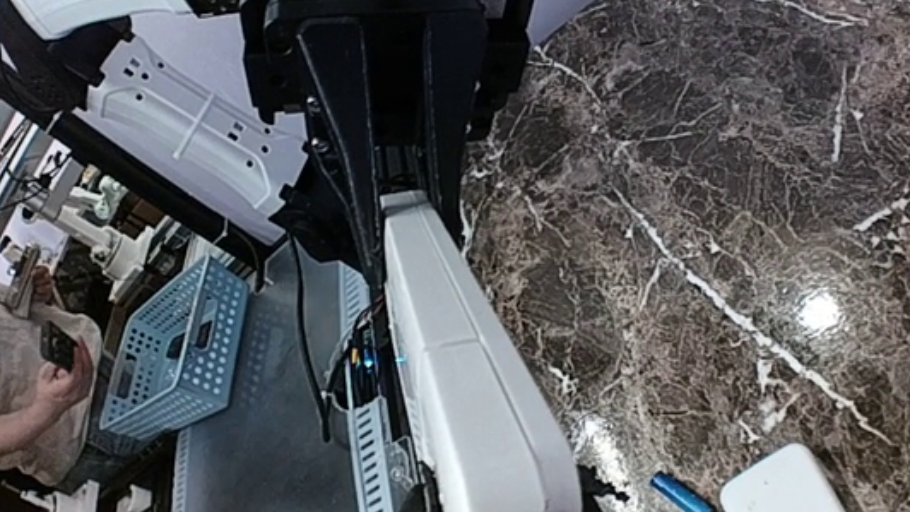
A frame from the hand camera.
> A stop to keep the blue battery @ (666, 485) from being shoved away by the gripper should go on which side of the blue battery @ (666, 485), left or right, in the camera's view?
right
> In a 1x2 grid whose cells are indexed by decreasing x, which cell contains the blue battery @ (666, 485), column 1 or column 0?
column 0
